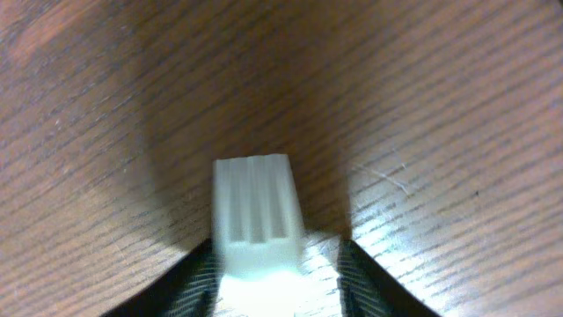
Find the depth of the spot at pixel (332, 243).
=> approx. 9.5 cm
Estimate depth: the spot at pixel (369, 154).
=> approx. 8.4 cm
How far back from the lens is the spot at pixel (465, 264)?
=> approx. 9.7 cm
Estimate depth: the spot at pixel (311, 300).
=> approx. 10.4 cm
What's the range from the camera to the spot at pixel (268, 265)?
=> approx. 8.6 cm
What's the camera's distance to the spot at pixel (255, 197)?
=> approx. 8.2 cm
Give the depth of the spot at pixel (316, 210) relative to the camera.
=> approx. 9.1 cm
